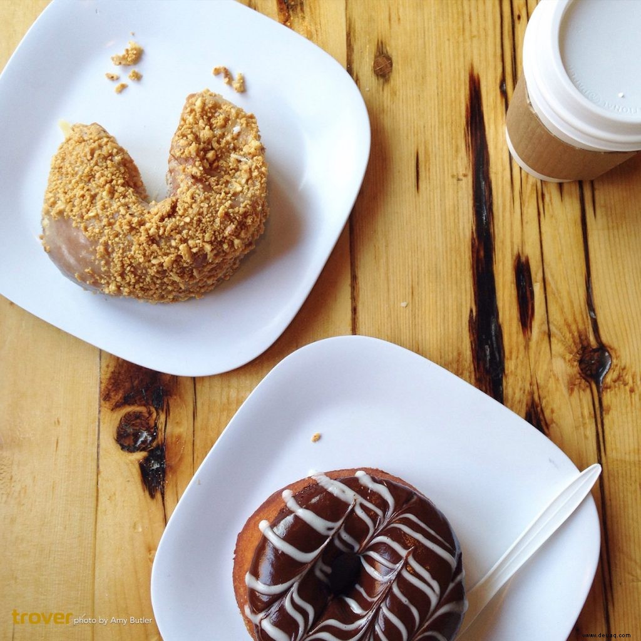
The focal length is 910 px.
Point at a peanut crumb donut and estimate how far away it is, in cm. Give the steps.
Position in the image: (165, 228)
Opposite edges: (44, 247), (265, 166)
Apparent size = √((265 − 44)² + (247 − 166)²) = 235 px
Physical size ≈ 9.7 cm
Depth = focal length × physical size / apparent size = 910 × 9.7 / 235 = 37.6 cm
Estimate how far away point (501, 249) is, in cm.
40.3
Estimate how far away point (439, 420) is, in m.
0.39
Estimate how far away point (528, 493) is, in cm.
38.4
